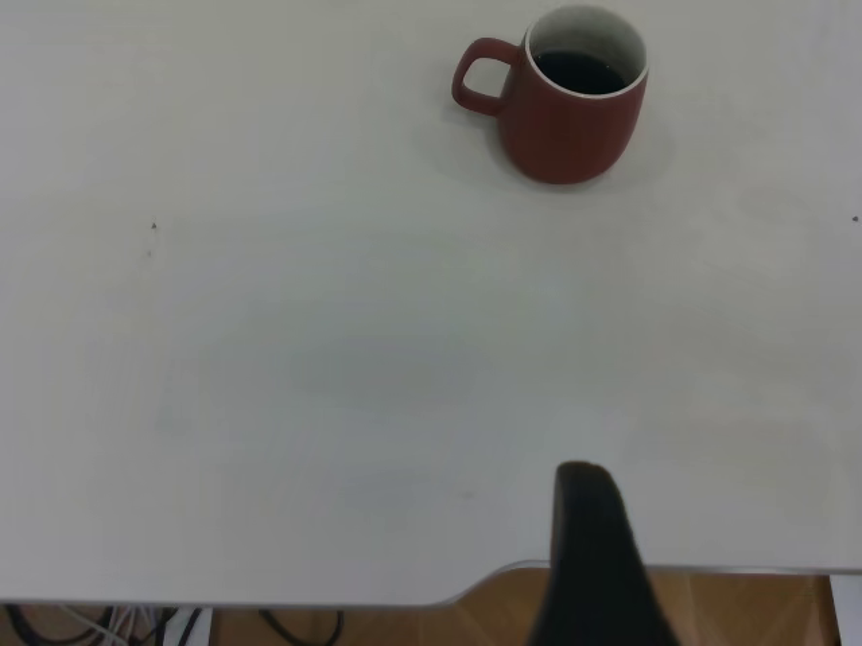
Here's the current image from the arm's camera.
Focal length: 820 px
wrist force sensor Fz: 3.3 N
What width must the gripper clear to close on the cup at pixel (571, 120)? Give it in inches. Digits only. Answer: 4.5
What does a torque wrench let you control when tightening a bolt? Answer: The tightening torque applied
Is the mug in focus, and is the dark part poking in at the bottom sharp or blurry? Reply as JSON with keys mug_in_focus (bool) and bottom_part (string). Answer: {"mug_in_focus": true, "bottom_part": "blurry"}
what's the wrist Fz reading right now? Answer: 3.3 N
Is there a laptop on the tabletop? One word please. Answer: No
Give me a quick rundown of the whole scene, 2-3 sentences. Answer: A white tabletop fills most of the view, with a dark red mug holding dark liquid near the top edge. A blurry black part pokes in from the bottom, probably the gripper. Below the table edge there's a brown wood-look floor and some cables at the lower left.
